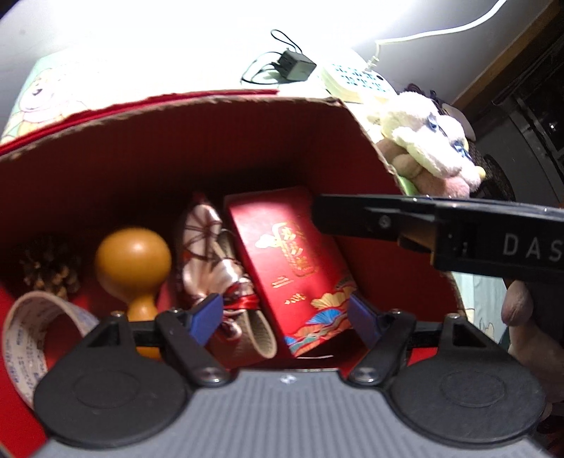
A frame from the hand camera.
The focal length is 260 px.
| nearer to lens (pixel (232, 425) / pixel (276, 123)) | Pixel (232, 425). |
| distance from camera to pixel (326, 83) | 16.2 inches. |
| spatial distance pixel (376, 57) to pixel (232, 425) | 22.5 inches. |
